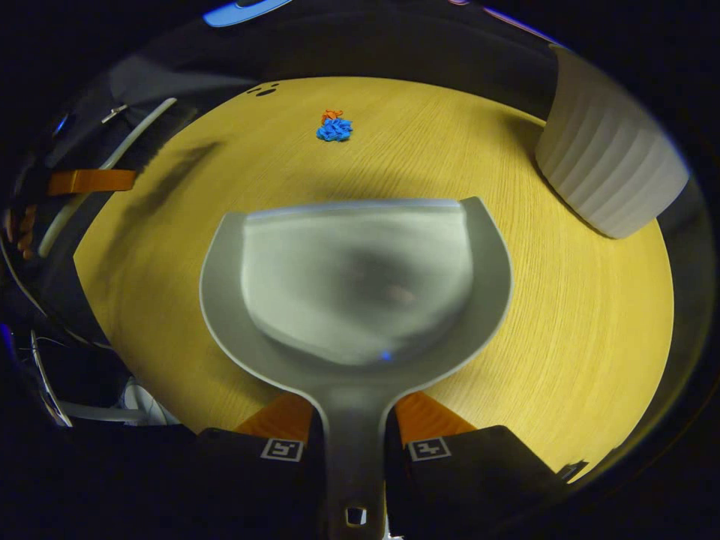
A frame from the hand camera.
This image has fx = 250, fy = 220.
What's the distance from my viewpoint to the point at x=536, y=159?
[1] 205 mm
[2] 101 mm
1
Between the point at x=235, y=217 and the point at x=223, y=143, which is further from where the shot was taken?
[1] the point at x=223, y=143
[2] the point at x=235, y=217
1
Depth reading at the point at x=451, y=217?
[1] 171 mm
[2] 74 mm
[3] 260 mm
[4] 112 mm
1
Distance from camera to the point at x=549, y=246: does it exceed 370 mm?
[1] No
[2] Yes
1
What's the range from the camera to the point at x=509, y=244?
[1] 78 mm
[2] 115 mm
[3] 171 mm
3
Not the pixel distance, the real one: how far is the point at x=364, y=312 from the point at x=451, y=217?
[1] 103 mm
[2] 52 mm
1
Let me know the depth of the point at x=364, y=312.
[1] 388 mm
[2] 245 mm
[3] 155 mm
3
